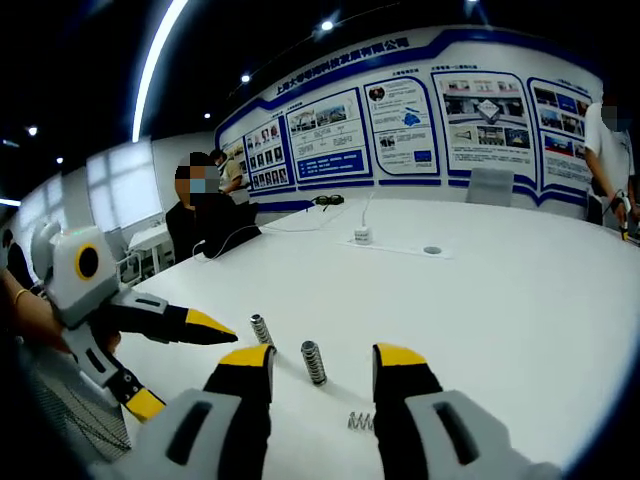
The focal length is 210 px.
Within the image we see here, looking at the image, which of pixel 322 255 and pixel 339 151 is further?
pixel 339 151

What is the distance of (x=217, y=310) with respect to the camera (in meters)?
0.328

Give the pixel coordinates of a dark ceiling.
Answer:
[80,69]

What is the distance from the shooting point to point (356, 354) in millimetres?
212

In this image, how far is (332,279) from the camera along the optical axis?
1.244ft

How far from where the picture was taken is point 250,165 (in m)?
3.424

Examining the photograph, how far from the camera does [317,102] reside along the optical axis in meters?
2.181

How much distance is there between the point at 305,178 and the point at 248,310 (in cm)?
270.3

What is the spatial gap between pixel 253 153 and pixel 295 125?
1107 millimetres

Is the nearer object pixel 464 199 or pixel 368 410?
pixel 368 410

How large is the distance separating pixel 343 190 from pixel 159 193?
371.6cm

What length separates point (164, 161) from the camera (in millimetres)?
3202

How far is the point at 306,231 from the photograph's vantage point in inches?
27.39

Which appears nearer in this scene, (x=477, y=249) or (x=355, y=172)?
(x=477, y=249)

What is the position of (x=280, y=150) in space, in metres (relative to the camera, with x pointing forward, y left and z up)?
(2.866, 0.644, 1.451)

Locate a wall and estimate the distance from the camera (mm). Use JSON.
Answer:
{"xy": [351, 75], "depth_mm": 1773}

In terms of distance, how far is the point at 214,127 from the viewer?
3767 mm

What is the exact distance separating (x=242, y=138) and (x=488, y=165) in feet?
12.367

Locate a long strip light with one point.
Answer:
(155, 54)

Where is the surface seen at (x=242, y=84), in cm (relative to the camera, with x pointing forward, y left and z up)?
(270.7, 144.7, 291.2)
